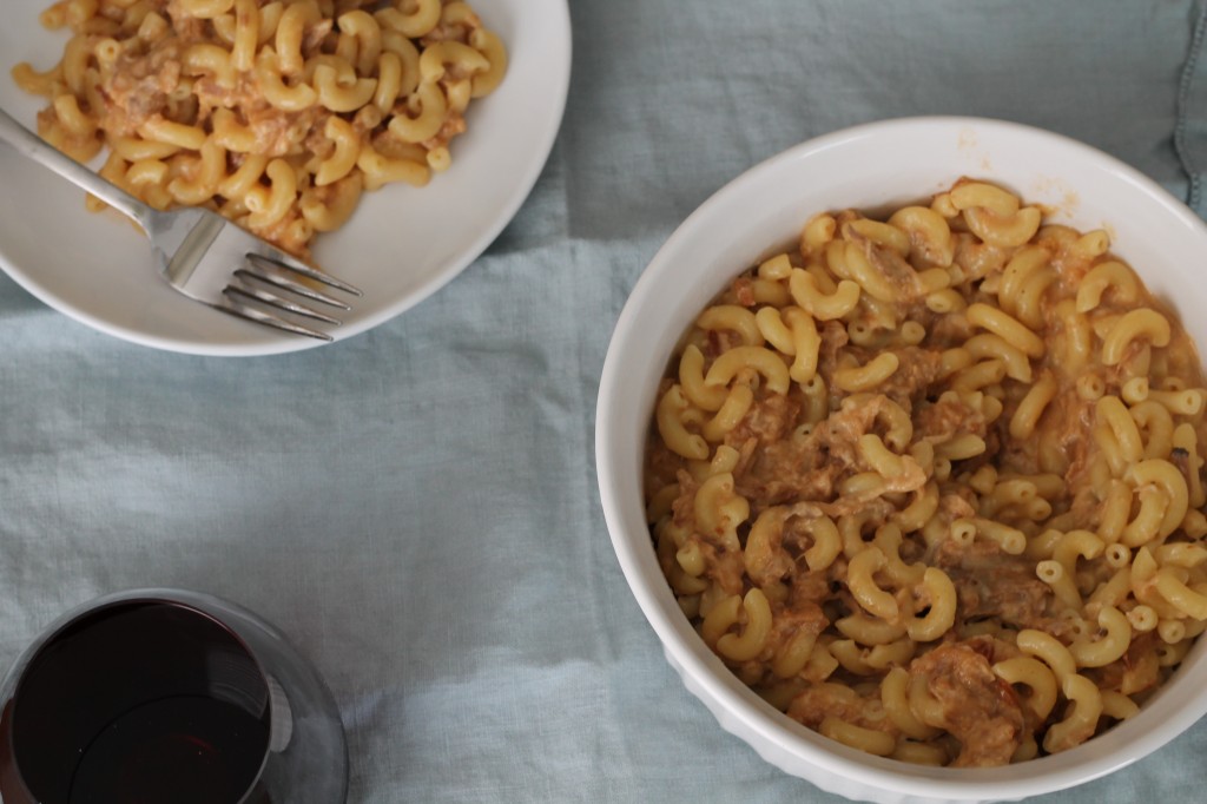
Question: For this image, determine the depth of the fork tine @ <268, 320>.
Answer: 652 millimeters

Question: Could you tell me how far apart the shredded pulled pork @ <971, 703> and the spot at <982, 494> really are?
Answer: 69 millimeters

Question: Say the depth of the spot at <956, 412>.
Answer: 603 millimeters

